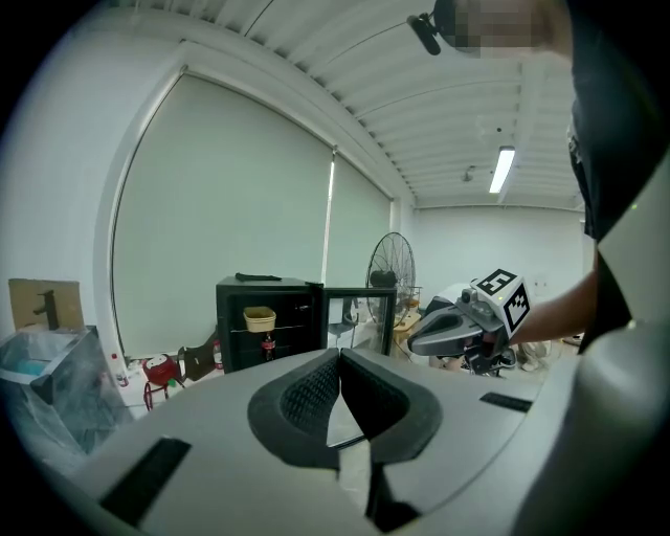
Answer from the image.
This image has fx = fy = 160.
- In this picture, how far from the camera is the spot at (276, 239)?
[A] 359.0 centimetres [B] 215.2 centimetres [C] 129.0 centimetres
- C
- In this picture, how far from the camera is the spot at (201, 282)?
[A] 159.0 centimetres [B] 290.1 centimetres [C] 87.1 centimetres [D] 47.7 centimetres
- C
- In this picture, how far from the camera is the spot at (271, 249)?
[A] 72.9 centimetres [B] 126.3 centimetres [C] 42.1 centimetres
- B
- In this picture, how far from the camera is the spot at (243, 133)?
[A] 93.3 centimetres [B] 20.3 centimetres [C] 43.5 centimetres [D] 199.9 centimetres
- A
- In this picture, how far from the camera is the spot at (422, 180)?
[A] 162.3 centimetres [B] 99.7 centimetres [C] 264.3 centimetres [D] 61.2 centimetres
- C
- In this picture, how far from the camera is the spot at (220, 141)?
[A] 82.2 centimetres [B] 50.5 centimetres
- A
